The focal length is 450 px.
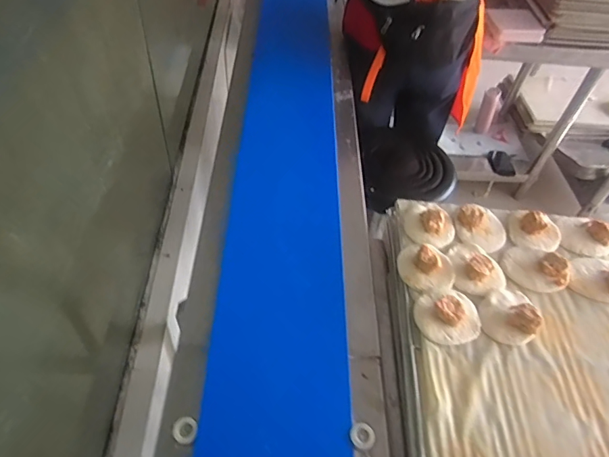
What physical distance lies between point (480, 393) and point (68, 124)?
2.444ft

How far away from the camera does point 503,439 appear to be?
23.15 inches

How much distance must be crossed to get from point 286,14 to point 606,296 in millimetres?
1084

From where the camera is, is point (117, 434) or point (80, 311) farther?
point (80, 311)

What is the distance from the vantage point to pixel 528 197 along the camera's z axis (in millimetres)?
2043

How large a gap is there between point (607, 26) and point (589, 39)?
0.176ft

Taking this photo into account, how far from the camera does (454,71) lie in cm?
123.4

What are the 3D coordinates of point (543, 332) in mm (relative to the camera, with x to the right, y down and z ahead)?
(361, 158, 686)

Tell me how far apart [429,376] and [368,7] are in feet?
2.95

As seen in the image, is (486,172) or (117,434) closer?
(117,434)

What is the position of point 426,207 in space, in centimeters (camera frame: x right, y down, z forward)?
(22.6, -3.9, 83.7)

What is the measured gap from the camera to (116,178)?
128.8cm

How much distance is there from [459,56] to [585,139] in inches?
54.26

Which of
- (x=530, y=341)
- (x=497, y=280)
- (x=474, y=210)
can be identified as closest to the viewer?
(x=530, y=341)

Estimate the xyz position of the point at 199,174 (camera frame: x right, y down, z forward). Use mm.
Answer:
(-353, -182, 1521)

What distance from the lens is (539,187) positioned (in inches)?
78.57

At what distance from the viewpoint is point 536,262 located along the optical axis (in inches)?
30.68

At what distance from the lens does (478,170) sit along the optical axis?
80.93 inches

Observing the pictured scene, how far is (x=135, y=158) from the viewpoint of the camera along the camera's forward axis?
1368 millimetres

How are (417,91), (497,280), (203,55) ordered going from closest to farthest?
(497,280) → (417,91) → (203,55)

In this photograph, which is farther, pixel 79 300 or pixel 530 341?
pixel 79 300

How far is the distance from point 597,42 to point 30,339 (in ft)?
6.22

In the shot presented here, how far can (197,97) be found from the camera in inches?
70.20
